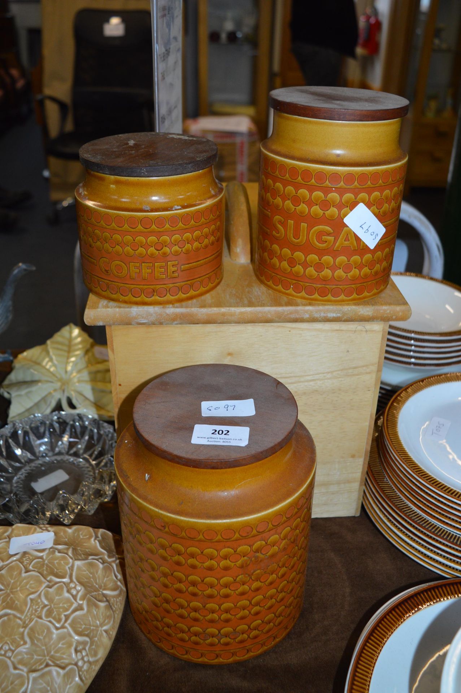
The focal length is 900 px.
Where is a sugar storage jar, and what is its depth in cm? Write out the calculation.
Location: (328, 188)
Edges: (320, 299), (340, 88)
Span in pixels = √((340 − 320)² + (299 − 88)²) = 212 px
Real span ≈ 16.4 cm
Distance = focal length × real span / span in pixels = 900 × 16.4 / 212 = 69.6 cm
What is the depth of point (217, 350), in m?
0.76
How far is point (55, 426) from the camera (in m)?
0.91
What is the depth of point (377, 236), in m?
0.71
